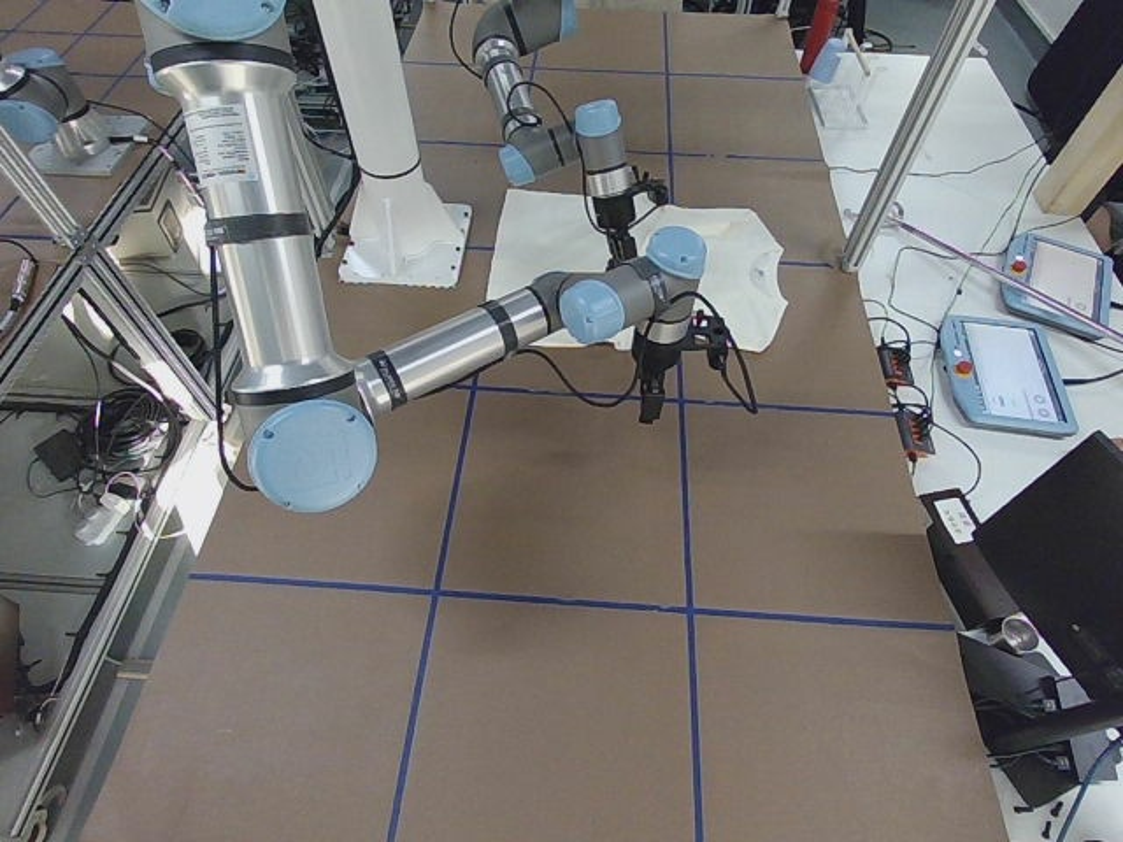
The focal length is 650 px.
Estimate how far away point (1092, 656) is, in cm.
88.5
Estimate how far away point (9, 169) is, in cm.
133.7
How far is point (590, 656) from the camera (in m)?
0.963
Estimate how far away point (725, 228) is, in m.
1.503
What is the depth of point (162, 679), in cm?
94.2
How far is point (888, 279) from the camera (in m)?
1.566
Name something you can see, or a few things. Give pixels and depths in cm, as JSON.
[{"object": "blue plastic cup", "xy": [823, 69], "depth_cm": 197.8}, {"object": "black laptop", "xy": [1053, 556], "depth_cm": 88.0}, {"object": "aluminium frame post", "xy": [962, 28], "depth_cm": 101.6}, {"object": "clear acrylic rack", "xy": [843, 102], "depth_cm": 197.6}, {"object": "red cylinder canister", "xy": [822, 25], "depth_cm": 200.7}]
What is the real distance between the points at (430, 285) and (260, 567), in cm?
66.8
